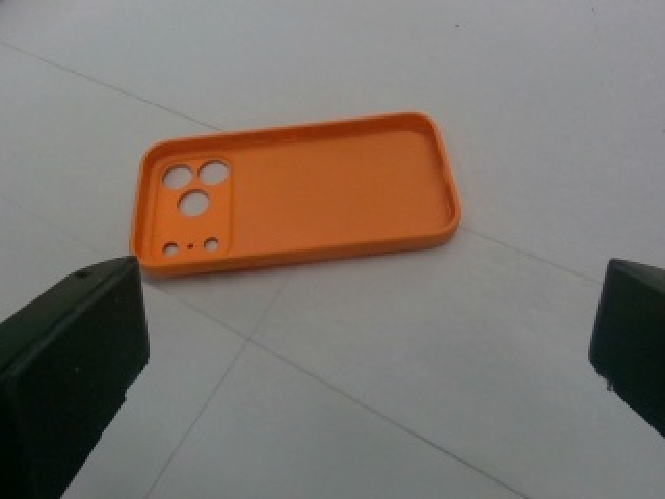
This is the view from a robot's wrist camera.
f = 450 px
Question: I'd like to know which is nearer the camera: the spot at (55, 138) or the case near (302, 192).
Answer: It's the case near (302, 192).

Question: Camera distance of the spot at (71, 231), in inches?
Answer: 9.2 in from the camera.

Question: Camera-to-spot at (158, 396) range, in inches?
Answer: Roughly 7.5 in.

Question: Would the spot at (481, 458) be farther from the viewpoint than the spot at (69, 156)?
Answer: nope

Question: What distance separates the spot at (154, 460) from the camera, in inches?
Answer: Estimated at 7.0 in.

